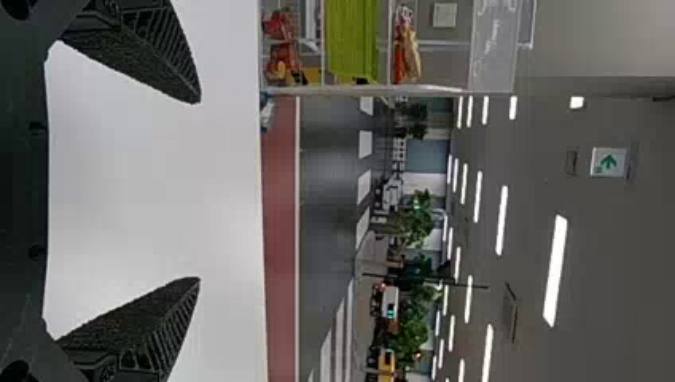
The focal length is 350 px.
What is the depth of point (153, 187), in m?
0.310
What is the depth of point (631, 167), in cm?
264.2
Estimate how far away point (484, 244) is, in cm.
691.0
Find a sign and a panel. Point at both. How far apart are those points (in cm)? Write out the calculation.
Sign: at (608, 163), depth ~ 264.4 cm
Panel: at (494, 48), depth ~ 150.4 cm
Offset across the image ~ 147.3 cm
Depth offset = 264.4 - 150.4 = 114.0 cm
Distance = sqrt(offset across the image**2 + depth offset**2) = sqrt(147.3**2 + 114.0**2) = 186.3 cm
